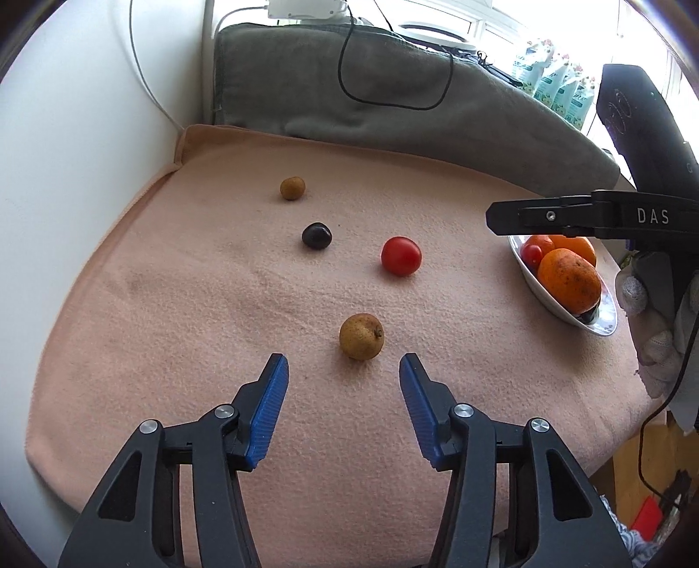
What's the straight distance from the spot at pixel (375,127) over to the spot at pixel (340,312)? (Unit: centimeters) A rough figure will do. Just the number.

29

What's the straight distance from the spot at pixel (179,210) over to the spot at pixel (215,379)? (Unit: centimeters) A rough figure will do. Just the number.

19

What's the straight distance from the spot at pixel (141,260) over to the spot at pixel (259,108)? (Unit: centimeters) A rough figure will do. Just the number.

28

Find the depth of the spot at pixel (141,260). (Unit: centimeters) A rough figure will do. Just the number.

18

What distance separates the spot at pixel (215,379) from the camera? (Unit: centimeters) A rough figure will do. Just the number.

13

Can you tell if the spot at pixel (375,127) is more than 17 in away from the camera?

no

